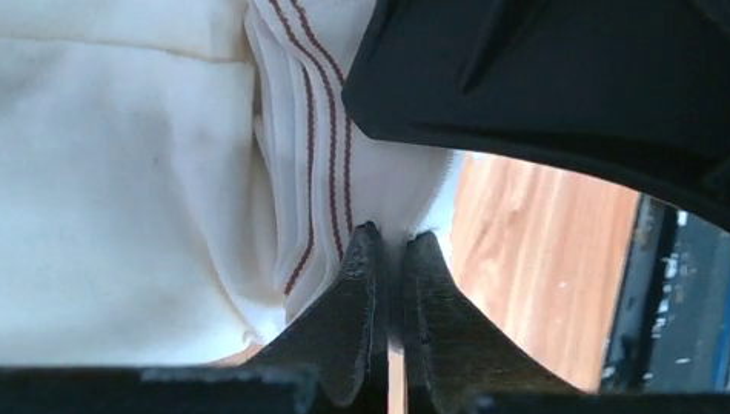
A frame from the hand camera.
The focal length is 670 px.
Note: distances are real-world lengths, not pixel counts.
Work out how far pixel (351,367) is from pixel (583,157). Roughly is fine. Roughly 4 cm
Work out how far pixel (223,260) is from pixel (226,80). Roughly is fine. Roughly 4 cm
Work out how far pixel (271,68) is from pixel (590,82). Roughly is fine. Roughly 8 cm
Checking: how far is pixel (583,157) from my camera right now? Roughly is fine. Roughly 9 cm
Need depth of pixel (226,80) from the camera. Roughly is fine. Roughly 16 cm
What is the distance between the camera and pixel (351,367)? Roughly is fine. Roughly 8 cm
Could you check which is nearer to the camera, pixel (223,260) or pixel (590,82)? Pixel (590,82)
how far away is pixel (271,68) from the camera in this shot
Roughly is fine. Roughly 15 cm
